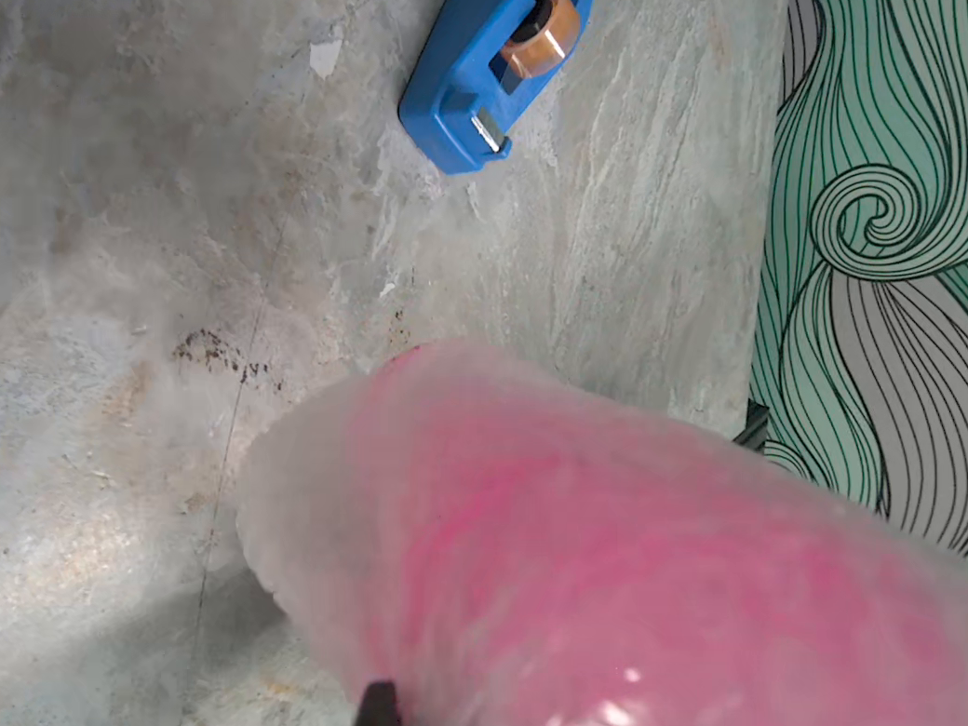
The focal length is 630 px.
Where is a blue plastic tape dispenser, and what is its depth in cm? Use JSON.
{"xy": [513, 18], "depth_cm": 30.6}
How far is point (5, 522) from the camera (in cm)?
23.9
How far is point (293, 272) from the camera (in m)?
0.300
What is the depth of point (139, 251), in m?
0.253
